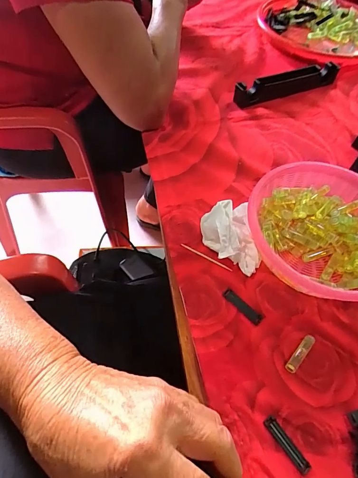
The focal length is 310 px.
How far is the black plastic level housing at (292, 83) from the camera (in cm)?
51.8
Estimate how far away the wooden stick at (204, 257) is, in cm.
34.2
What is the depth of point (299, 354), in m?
0.294
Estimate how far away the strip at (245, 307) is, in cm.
32.0
